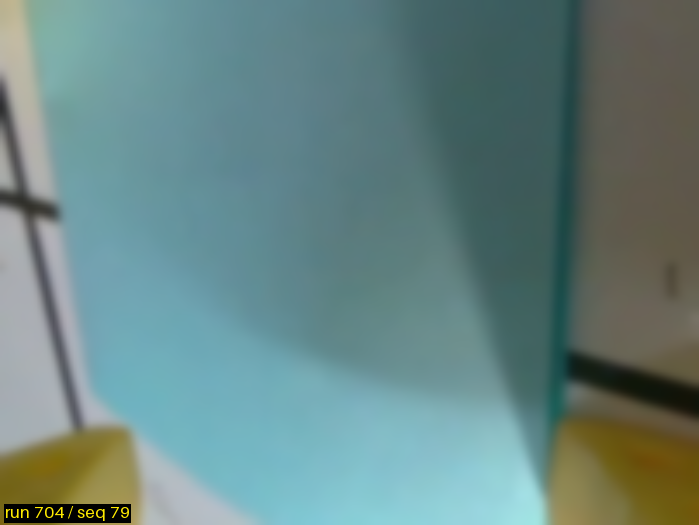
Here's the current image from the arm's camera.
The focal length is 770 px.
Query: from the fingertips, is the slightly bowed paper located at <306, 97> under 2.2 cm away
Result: Nope.
